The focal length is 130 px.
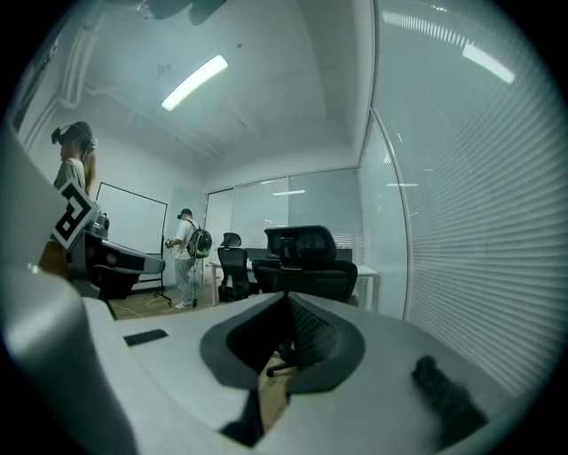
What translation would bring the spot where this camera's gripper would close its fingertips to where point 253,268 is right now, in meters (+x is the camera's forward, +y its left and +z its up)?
(0.591, 0.171, -0.175)

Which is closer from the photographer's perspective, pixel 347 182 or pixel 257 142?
pixel 347 182

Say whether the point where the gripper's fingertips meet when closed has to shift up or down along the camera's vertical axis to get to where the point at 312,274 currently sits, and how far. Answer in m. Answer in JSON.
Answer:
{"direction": "down", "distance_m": 0.148}

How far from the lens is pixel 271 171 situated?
2.677 m

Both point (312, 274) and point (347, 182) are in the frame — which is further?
point (347, 182)

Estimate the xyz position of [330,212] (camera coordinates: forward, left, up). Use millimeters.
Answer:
(2164, -738, 233)

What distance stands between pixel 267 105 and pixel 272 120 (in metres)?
0.407

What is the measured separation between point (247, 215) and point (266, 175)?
934mm

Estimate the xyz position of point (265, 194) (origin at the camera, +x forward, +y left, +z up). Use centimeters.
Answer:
(264.7, 41.3, 65.9)

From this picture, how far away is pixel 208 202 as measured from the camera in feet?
10.632

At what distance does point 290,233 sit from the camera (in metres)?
0.545

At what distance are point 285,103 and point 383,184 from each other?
8.335ft

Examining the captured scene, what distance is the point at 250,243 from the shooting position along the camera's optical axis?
2.593m

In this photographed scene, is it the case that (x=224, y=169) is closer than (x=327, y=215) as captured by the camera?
No

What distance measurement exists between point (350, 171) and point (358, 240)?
1202 millimetres

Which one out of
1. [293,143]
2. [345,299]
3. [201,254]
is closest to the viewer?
[345,299]

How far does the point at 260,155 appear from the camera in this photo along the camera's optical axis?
2.866 meters

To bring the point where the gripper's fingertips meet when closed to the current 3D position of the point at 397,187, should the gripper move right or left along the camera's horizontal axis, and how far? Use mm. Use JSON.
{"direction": "right", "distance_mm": 903}

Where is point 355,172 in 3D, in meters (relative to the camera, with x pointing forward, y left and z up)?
(2.115, -1.216, 0.949)

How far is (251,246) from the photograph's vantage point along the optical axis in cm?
257.9

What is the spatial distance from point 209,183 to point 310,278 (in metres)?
3.775

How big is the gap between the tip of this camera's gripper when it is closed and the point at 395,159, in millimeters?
1283

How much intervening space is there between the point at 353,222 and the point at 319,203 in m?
0.663

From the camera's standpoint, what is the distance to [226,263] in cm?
173.9

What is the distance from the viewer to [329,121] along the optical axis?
2.438m

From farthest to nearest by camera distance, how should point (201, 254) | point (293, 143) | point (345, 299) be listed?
point (293, 143)
point (201, 254)
point (345, 299)

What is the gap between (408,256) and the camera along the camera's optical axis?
29.31 inches
